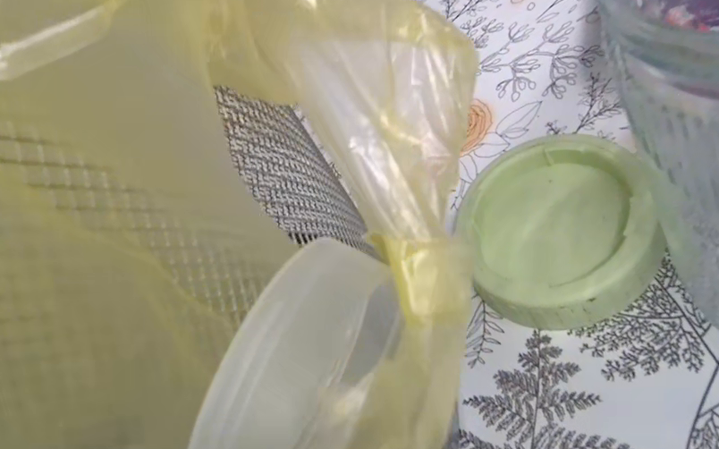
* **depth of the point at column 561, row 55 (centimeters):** 32
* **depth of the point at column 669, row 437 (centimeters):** 21
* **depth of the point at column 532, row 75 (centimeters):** 33
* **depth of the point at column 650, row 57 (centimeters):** 13
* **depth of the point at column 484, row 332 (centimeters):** 26
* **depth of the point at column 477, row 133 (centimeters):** 32
